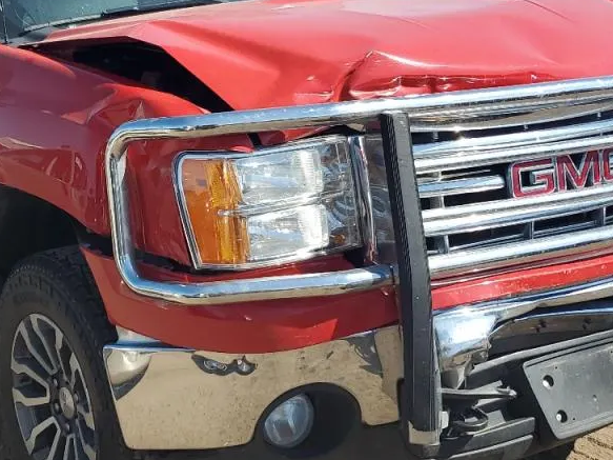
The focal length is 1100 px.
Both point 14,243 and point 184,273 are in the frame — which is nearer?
point 184,273

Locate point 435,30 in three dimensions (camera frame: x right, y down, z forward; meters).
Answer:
(0.32, -0.50, 2.80)

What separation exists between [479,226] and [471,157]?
159 mm

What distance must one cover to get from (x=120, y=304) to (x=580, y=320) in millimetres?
1111

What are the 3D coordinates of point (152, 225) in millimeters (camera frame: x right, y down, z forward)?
(-352, -9, 2512)

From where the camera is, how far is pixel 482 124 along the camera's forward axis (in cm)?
261

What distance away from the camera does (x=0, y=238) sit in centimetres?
332

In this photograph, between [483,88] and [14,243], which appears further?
[14,243]

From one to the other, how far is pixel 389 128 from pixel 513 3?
2.95ft

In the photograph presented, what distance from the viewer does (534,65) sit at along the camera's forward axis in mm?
2773

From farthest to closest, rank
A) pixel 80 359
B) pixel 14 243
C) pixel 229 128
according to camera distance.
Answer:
pixel 14 243 > pixel 80 359 > pixel 229 128

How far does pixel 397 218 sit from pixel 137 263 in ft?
1.96

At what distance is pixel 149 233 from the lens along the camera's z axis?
8.28 ft

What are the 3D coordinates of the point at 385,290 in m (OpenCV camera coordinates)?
(0.17, 0.13, 2.50)

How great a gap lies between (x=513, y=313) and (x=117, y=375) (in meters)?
0.93

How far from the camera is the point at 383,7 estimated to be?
10.2 feet

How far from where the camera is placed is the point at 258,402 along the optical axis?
8.31ft

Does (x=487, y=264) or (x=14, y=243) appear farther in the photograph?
(x=14, y=243)

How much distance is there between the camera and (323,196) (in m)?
2.52

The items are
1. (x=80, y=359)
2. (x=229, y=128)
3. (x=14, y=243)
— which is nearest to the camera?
(x=229, y=128)

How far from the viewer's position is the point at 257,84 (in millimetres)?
2534

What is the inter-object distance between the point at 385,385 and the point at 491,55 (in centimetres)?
84

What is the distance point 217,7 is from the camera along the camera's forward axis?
3392 mm
